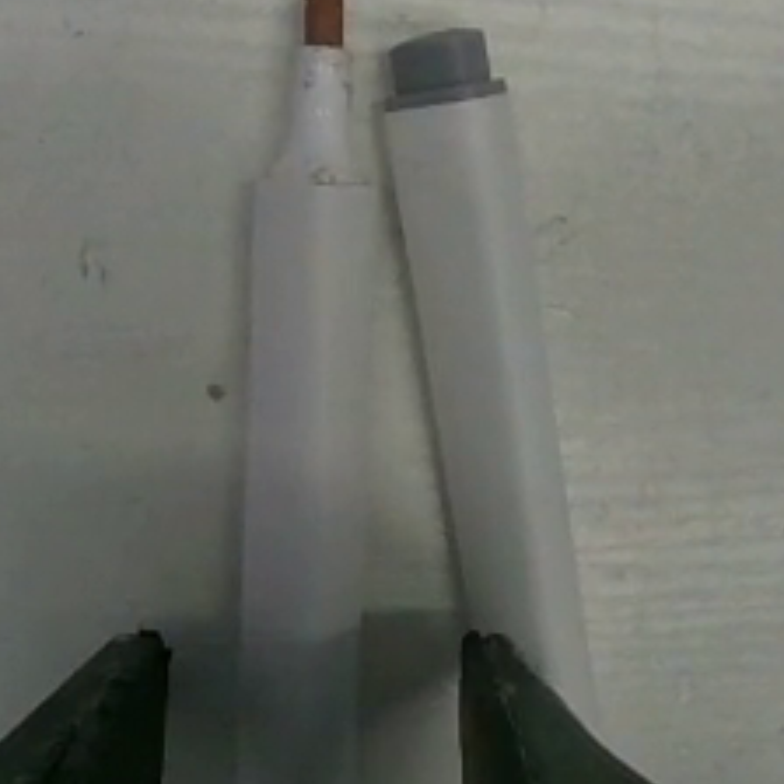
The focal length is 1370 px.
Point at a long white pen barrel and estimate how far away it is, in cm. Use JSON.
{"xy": [449, 131], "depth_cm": 13.6}
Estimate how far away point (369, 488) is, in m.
0.150
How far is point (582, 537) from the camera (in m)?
0.158
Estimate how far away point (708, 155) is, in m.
0.151
